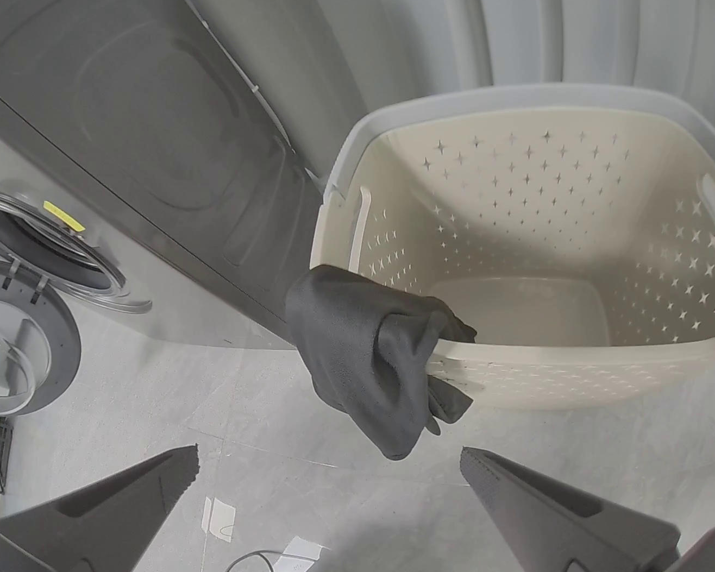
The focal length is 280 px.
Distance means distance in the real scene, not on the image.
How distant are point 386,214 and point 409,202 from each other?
56 mm

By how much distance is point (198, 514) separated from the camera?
0.46 m

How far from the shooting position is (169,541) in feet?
1.42

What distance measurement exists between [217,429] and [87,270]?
1.582 ft

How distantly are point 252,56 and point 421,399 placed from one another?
74.1 cm

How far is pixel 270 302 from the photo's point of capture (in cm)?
46.9

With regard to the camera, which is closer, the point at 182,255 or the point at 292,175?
the point at 182,255

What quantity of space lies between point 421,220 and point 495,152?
0.471ft

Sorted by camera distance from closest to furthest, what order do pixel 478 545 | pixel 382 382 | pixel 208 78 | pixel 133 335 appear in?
pixel 382 382, pixel 478 545, pixel 208 78, pixel 133 335

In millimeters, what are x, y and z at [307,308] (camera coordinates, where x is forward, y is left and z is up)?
(179, 32, -15)

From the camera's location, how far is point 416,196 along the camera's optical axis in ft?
1.25

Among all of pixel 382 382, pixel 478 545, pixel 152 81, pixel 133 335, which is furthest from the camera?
pixel 133 335

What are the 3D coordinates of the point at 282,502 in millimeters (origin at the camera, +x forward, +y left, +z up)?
(432, 133, -410)

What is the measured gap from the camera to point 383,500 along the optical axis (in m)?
0.39

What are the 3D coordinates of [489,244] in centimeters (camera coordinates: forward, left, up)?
(44.1, -21.4, 6.8)

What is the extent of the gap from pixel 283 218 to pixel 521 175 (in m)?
0.40

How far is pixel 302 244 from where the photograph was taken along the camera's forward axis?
589 millimetres

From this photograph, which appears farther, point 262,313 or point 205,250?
point 262,313

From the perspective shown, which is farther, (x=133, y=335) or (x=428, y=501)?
(x=133, y=335)

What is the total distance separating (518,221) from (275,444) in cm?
58.1

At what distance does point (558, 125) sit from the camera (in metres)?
0.25

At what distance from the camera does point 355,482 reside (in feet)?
1.37

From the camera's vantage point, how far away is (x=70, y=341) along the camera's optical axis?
19.07 inches
